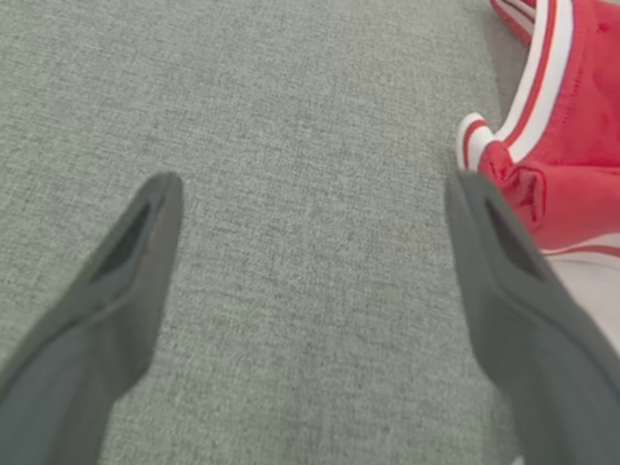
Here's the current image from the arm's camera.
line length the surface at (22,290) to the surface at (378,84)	14.8 centimeters.
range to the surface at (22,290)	16.5 centimeters.
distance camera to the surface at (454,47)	28.0 centimeters.
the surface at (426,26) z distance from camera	28.9 centimeters.
